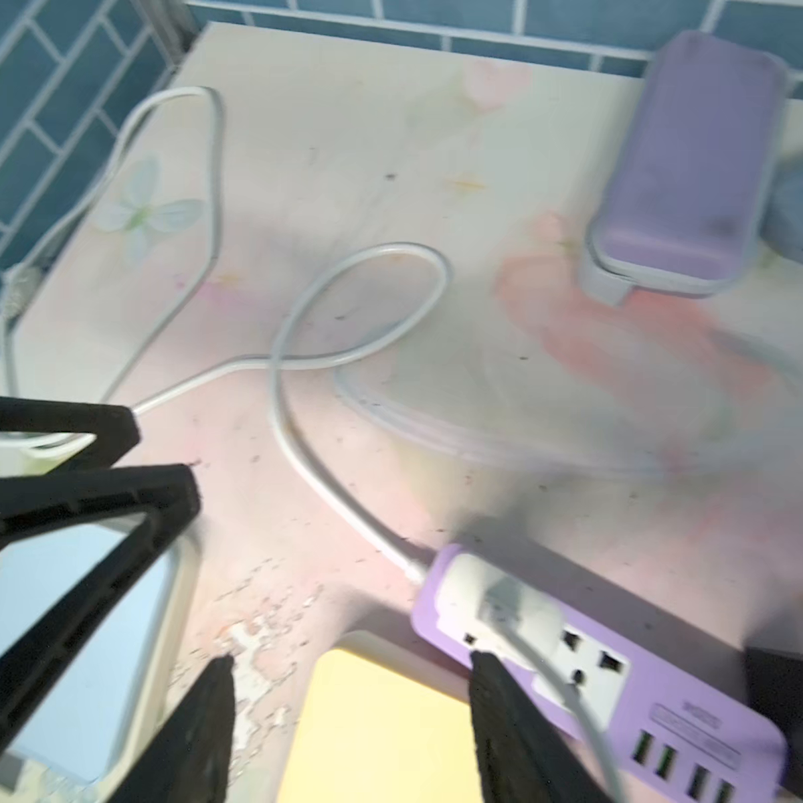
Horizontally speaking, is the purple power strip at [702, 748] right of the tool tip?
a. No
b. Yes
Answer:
b
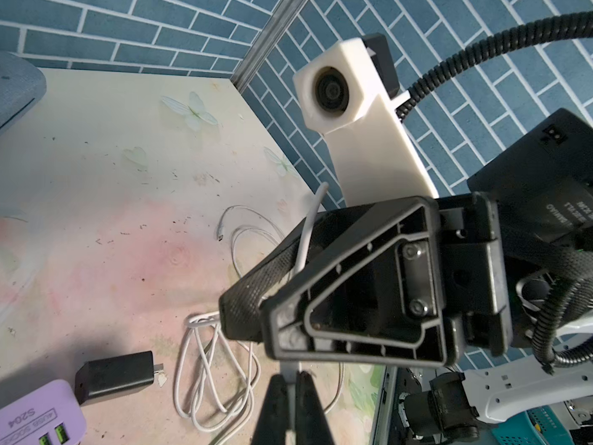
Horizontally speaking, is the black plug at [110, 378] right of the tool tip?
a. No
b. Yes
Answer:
a
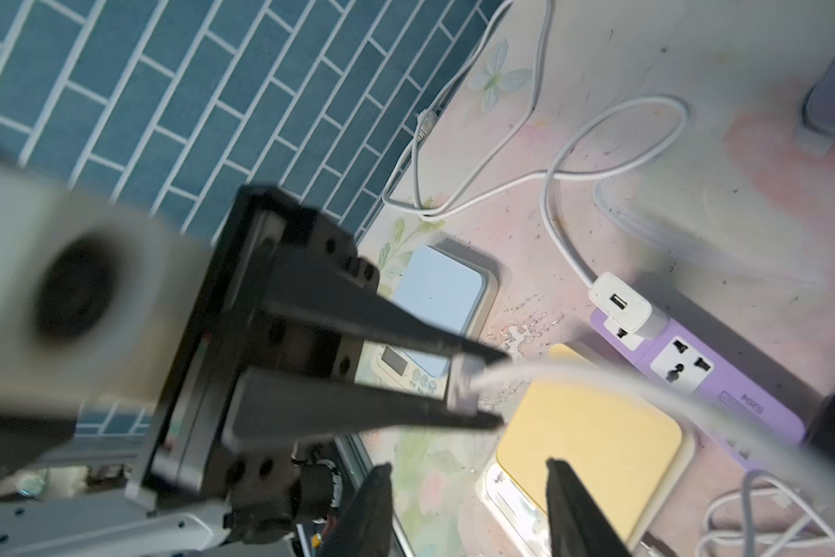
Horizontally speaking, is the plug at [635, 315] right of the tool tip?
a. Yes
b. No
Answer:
a
